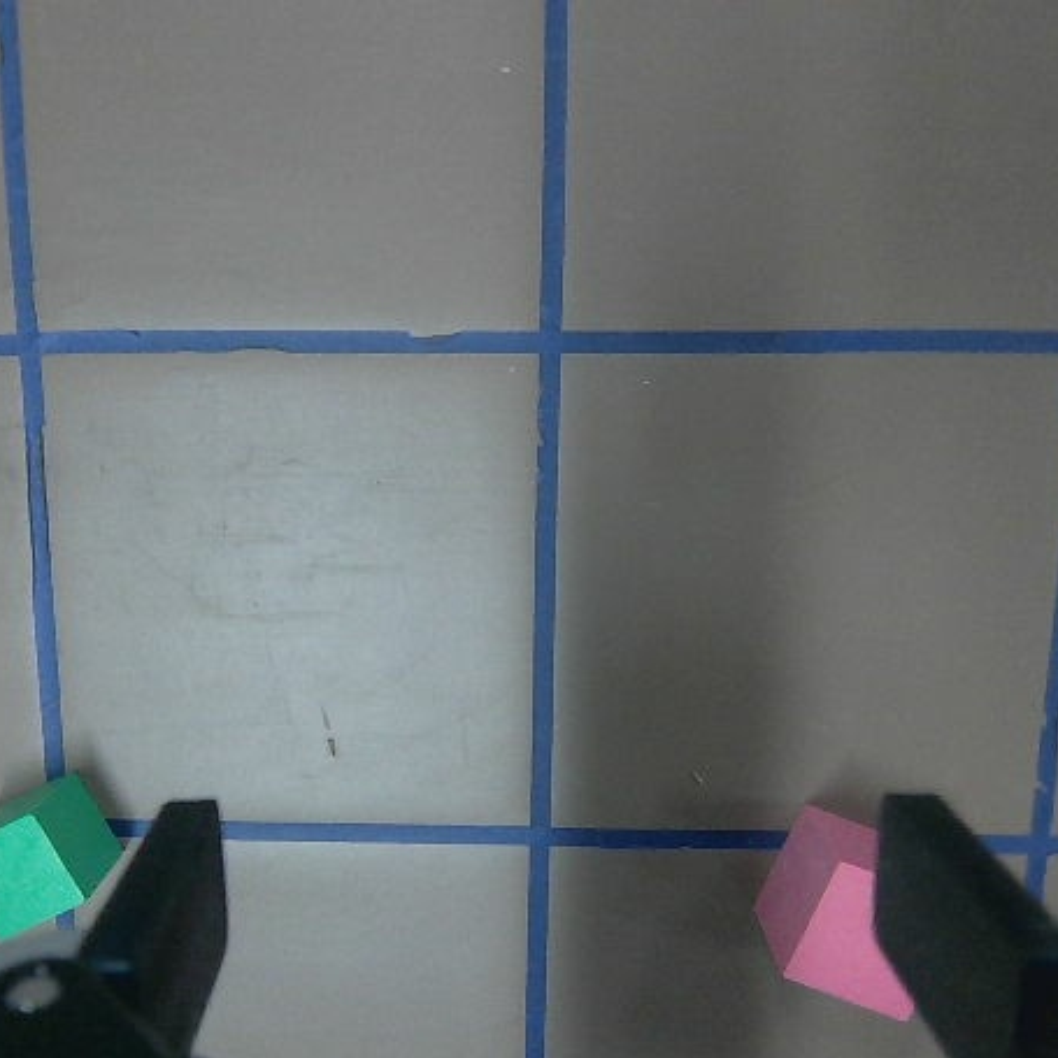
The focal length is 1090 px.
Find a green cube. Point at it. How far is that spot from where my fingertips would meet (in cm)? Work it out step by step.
Where the fingertips would meet: at (548, 818), depth ≈ 15.9 cm
Green cube: at (40, 854), depth ≈ 49.5 cm
Forward = object depth - fingertip depth = 49.5 - 15.9 = 33.6 cm
Right of the fingertips ≈ -20.7 cm
Down from the fingertips ≈ 9.8 cm
Straight-line distance = sqrt(forward^2 + right^2 + down^2) = sqrt(33.6^2 + (-20.7)^2 + 9.8^2) = 40.7 cm
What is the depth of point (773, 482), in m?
0.498
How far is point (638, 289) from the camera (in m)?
0.485
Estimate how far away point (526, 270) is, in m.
0.486
